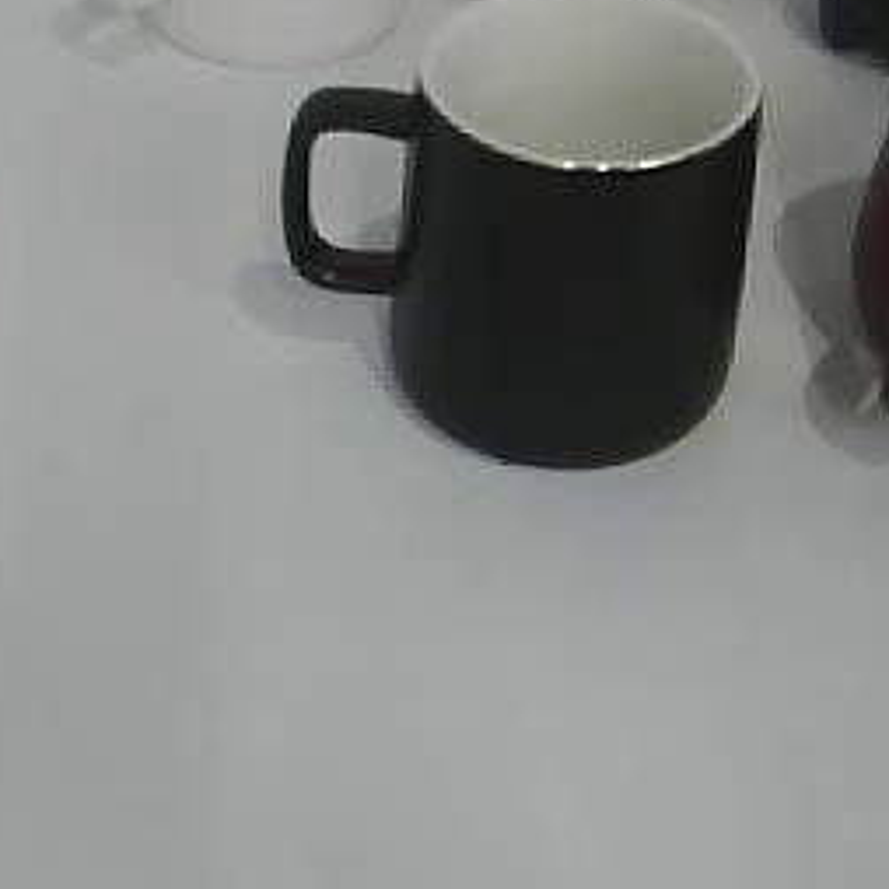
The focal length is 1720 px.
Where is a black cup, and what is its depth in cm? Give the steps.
Pixel: (554, 211)
Endpoints: (280, 190), (748, 248)
Size in the image = √((748 - 280)² + (248 - 190)²) = 472 px
True size ≈ 11.6 cm
Depth = focal length × true size / size in the image = 1720 × 11.6 / 472 = 42.3 cm
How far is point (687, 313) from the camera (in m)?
0.406
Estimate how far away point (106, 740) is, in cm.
36.5
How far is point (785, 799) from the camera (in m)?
0.359
